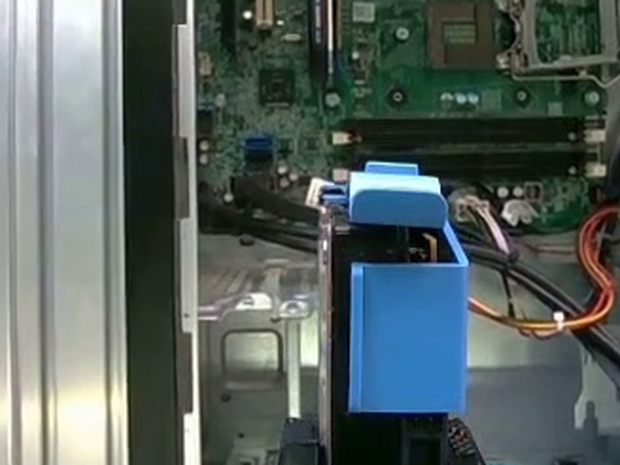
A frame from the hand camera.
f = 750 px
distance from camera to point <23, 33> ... 0.451 meters
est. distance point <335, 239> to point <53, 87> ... 0.367 meters
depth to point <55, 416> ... 0.472 meters
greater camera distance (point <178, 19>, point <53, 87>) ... Point <53, 87>
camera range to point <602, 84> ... 0.419 meters
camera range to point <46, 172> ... 0.458 meters
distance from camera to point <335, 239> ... 0.136 meters
